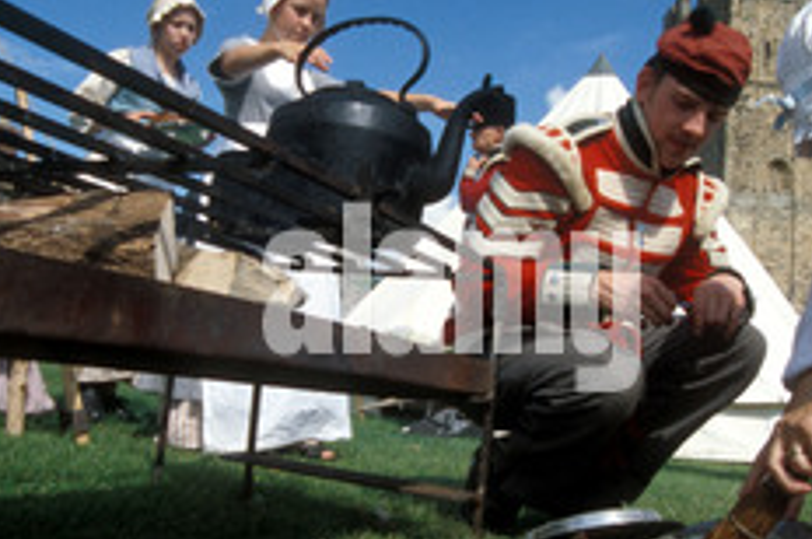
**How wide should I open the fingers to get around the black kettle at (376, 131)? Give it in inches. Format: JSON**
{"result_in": 11.2}

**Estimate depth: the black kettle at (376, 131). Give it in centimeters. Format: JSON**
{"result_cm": 162.6}

